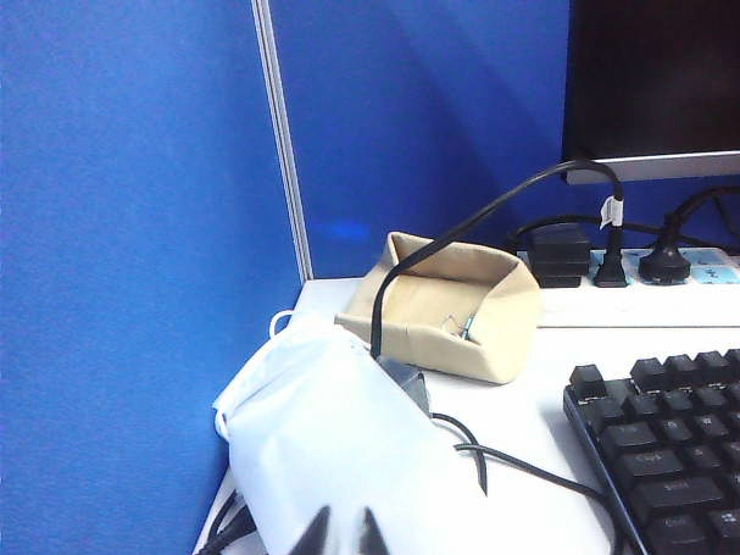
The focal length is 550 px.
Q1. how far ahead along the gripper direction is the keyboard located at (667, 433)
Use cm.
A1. Close to 15.7 cm.

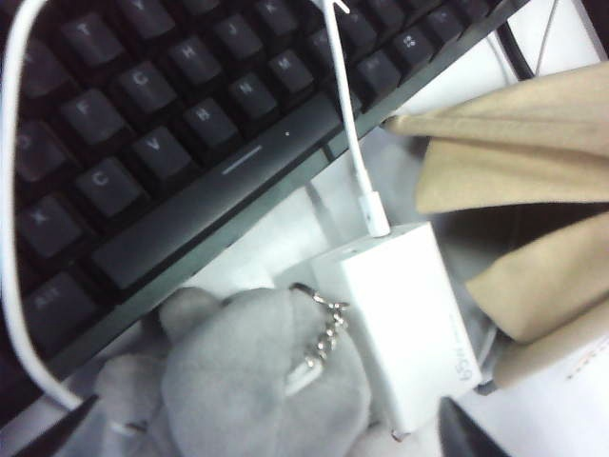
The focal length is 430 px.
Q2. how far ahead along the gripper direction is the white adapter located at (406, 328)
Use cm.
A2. Close to 5.6 cm.

